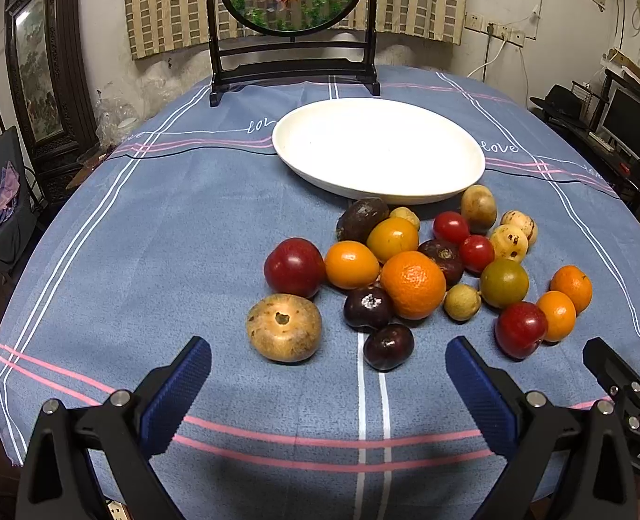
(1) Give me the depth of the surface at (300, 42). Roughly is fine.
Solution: About 482 millimeters.
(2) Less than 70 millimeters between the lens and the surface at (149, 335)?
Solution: No.
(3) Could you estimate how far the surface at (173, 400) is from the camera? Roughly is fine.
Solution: About 75 millimeters.
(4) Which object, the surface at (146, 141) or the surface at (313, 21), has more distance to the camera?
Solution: The surface at (313, 21).
